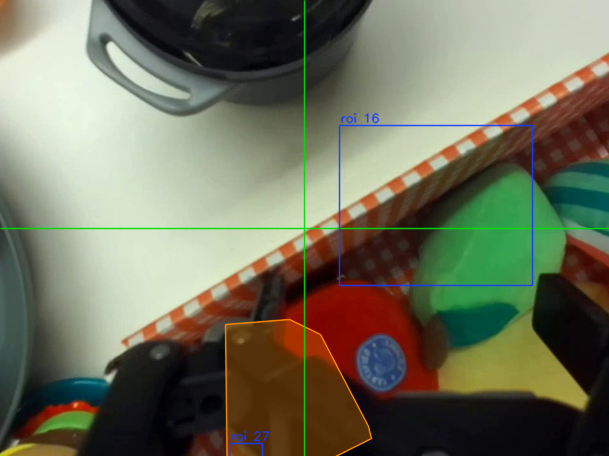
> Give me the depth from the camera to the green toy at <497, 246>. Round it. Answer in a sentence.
The green toy at <497, 246> appears at a camera distance of 19 centimetres.
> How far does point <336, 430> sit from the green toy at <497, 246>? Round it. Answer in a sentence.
The distance separating the green toy at <497, 246> and point <336, 430> is roughly 14 centimetres.
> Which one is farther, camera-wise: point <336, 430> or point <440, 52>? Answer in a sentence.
Between point <336, 430> and point <440, 52>, the one lying at greater depth is point <440, 52>.
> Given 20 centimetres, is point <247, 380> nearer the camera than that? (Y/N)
Y
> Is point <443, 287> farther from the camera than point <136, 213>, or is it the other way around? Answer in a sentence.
From the camera's viewpoint, the farther of point <443, 287> and point <136, 213> is point <136, 213>.
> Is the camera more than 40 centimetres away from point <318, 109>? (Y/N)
N
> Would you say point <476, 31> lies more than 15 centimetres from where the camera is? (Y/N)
Y
